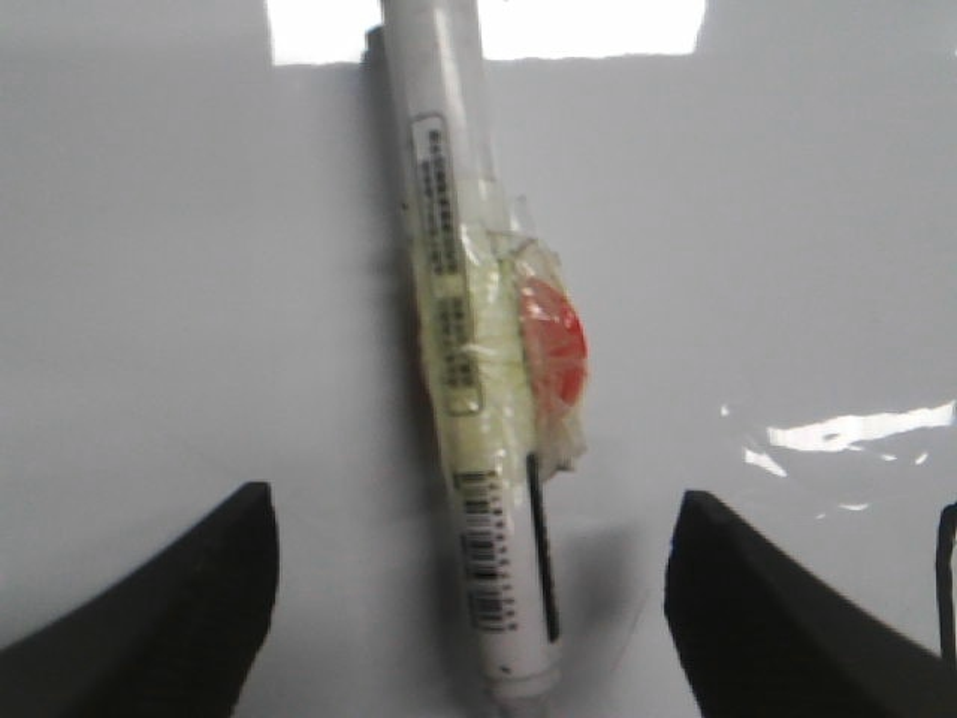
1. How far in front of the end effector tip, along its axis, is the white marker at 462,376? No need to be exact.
6 millimetres
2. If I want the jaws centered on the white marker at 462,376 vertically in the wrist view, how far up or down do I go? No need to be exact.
up: 25 millimetres
